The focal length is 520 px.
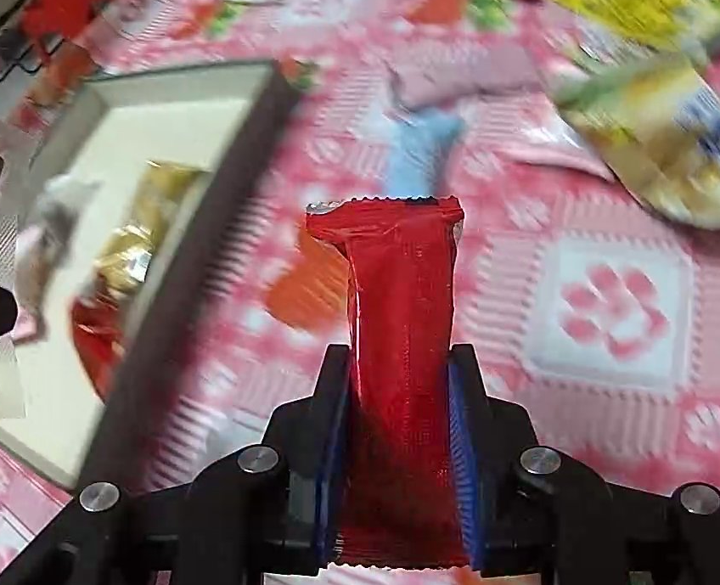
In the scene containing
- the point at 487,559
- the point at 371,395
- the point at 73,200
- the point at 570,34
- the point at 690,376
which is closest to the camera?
the point at 487,559

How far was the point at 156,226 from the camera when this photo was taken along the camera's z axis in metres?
0.301

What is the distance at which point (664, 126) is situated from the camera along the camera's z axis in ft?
0.662

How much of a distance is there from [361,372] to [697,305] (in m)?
0.179

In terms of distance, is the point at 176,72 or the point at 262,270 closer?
the point at 262,270

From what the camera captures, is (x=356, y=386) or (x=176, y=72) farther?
(x=176, y=72)

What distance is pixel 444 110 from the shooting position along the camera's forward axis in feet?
0.996

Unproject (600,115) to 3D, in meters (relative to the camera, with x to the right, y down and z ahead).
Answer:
(0.115, -0.083, 0.222)

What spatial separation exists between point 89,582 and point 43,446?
26.8cm

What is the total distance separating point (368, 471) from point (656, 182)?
0.197m

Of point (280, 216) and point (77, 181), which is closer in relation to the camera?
point (280, 216)

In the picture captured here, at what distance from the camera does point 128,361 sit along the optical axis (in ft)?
0.765

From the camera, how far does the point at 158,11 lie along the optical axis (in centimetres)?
49.6

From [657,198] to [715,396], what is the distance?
0.313 feet

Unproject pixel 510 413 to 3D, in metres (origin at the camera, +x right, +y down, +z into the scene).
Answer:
(0.028, 0.023, 0.095)

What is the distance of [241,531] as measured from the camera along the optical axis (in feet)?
0.219

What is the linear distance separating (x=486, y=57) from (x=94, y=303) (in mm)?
287

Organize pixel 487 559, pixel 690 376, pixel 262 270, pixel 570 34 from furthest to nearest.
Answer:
1. pixel 570 34
2. pixel 262 270
3. pixel 690 376
4. pixel 487 559

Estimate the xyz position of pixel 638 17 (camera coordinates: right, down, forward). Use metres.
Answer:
(0.196, -0.190, 0.295)

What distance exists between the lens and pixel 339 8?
1.312 feet

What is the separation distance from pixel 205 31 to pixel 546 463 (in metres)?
0.495

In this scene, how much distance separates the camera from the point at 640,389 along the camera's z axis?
197 millimetres

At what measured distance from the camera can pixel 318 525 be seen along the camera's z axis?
73 millimetres
